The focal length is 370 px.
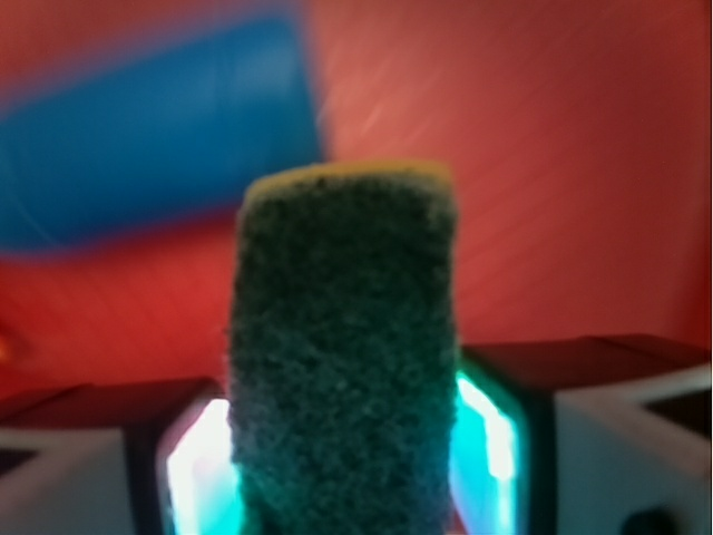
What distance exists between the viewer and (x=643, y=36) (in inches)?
3.65

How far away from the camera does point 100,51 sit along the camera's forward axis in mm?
90

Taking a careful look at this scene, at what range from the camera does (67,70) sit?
9.0cm

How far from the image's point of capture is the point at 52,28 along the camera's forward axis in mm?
87
